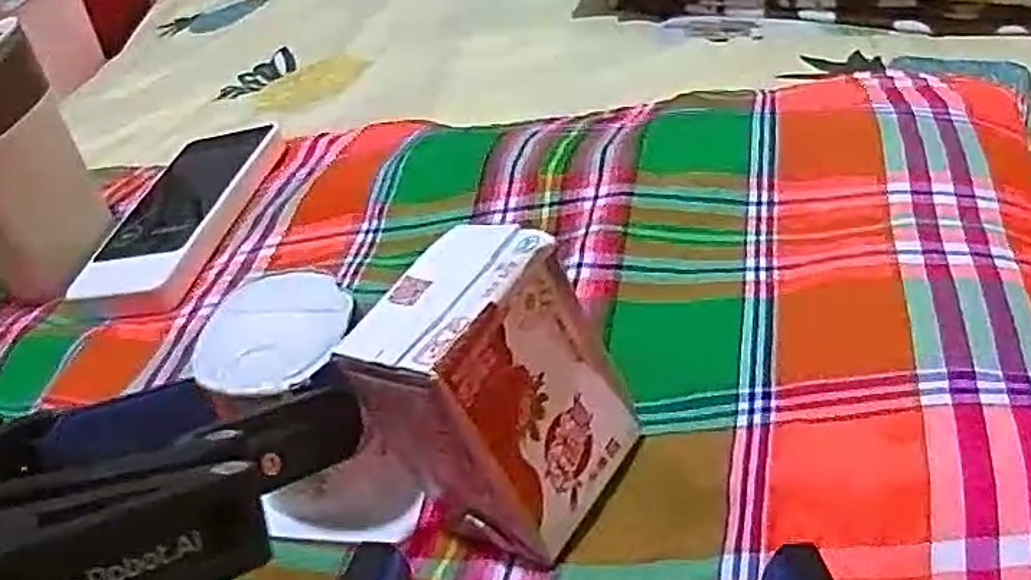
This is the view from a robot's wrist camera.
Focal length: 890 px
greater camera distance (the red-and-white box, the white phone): white phone
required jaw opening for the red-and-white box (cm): 7.7
